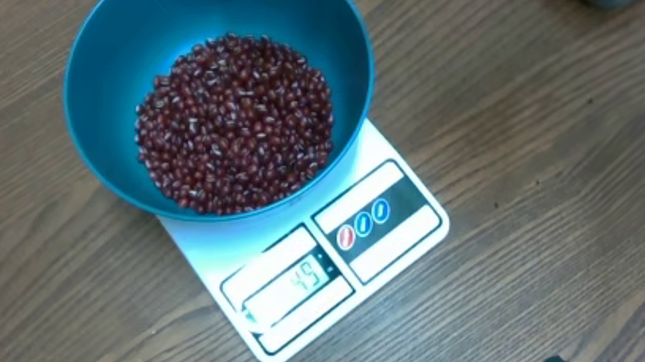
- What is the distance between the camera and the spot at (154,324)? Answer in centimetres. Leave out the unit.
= 33.0
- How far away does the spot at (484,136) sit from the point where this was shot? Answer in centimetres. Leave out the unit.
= 37.7
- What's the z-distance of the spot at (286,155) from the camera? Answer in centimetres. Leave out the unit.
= 31.2
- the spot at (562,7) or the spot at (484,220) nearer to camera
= spot at (484,220)
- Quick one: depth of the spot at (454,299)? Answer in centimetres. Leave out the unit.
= 33.7
